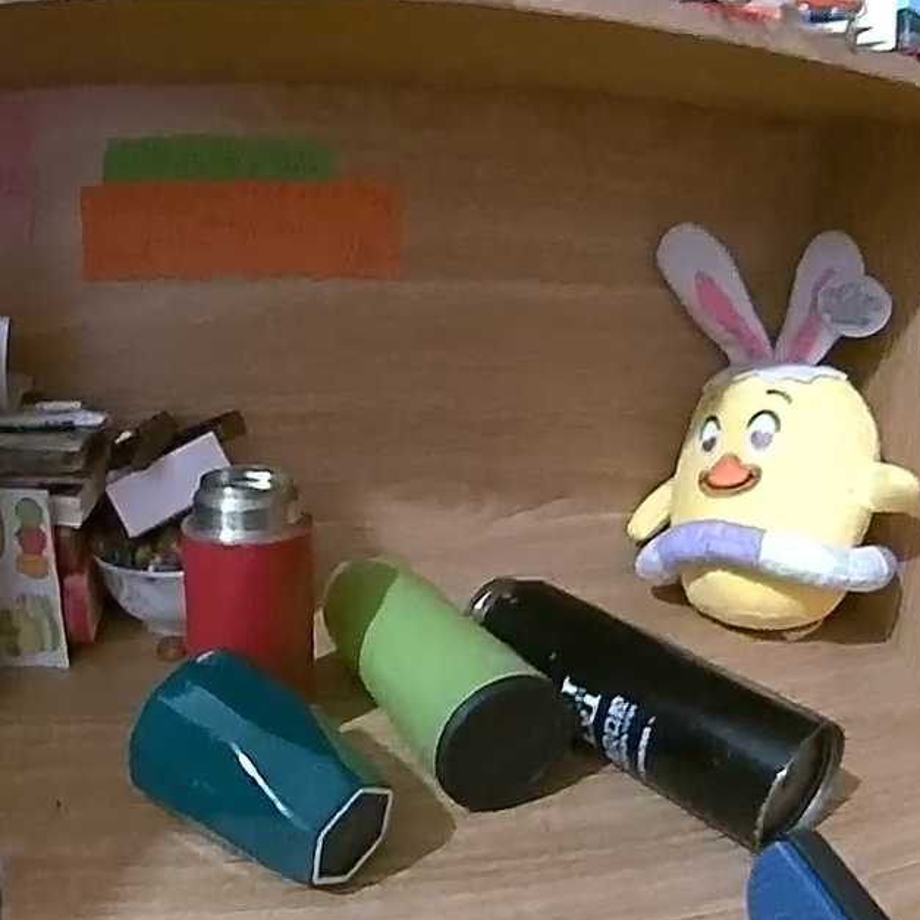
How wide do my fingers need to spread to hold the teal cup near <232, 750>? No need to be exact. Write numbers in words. six centimetres
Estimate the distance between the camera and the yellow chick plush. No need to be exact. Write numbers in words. fifty-one centimetres
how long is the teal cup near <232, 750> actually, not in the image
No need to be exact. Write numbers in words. eleven centimetres
